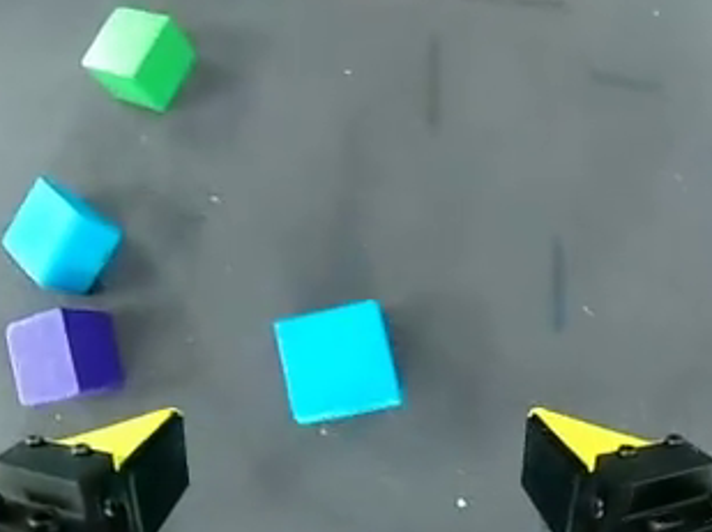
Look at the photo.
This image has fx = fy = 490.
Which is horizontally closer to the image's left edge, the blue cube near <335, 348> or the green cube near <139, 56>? the green cube
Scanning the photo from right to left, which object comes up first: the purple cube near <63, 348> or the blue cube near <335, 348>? the blue cube
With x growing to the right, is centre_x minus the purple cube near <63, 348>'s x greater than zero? yes
